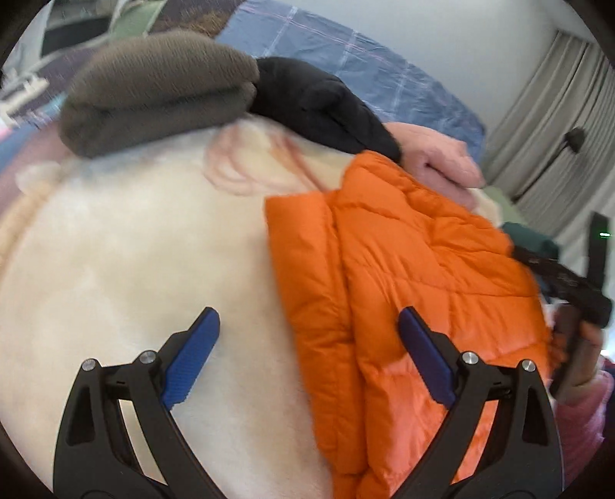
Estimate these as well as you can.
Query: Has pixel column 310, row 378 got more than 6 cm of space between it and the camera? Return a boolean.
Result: True
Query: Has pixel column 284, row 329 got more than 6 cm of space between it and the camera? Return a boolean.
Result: True
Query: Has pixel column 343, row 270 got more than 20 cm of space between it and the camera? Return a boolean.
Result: False
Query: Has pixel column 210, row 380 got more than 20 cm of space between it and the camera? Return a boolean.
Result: False
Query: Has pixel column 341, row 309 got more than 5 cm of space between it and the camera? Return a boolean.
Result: True
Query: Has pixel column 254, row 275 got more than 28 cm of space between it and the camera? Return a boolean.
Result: False
